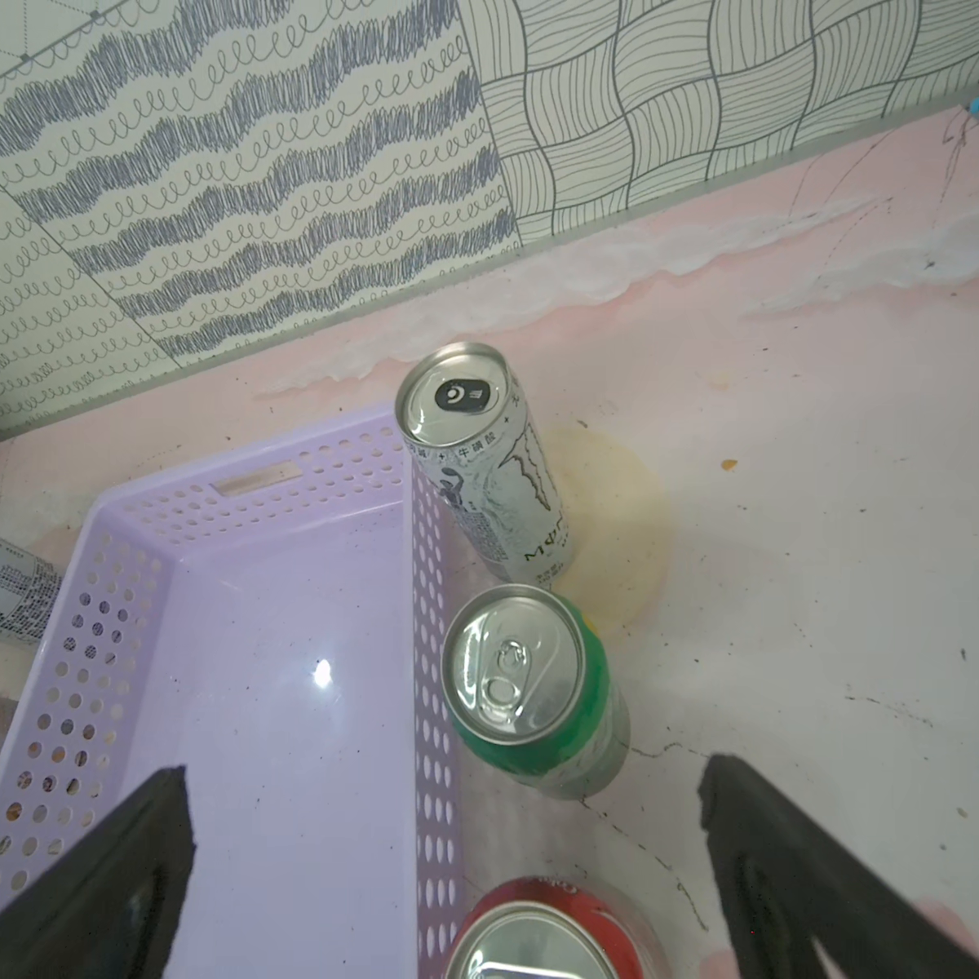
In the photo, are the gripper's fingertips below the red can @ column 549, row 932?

no

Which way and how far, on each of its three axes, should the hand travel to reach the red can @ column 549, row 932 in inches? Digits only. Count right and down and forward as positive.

(1.2, 3.7, 1.0)

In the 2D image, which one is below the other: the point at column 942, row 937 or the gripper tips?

the point at column 942, row 937

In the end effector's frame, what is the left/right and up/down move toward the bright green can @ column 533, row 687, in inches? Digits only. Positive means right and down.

(1.2, 2.4)

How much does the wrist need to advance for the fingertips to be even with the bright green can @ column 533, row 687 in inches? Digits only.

3.2

